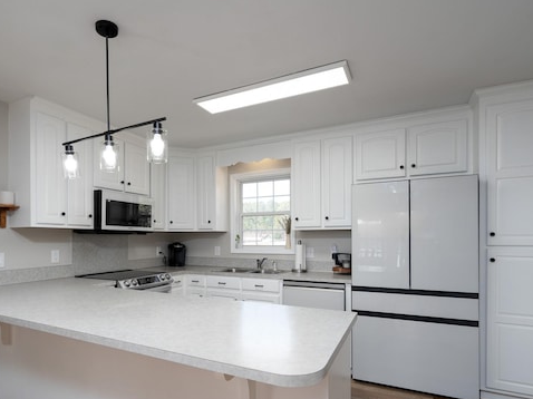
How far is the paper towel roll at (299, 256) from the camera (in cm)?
368.0
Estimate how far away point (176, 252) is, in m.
4.414
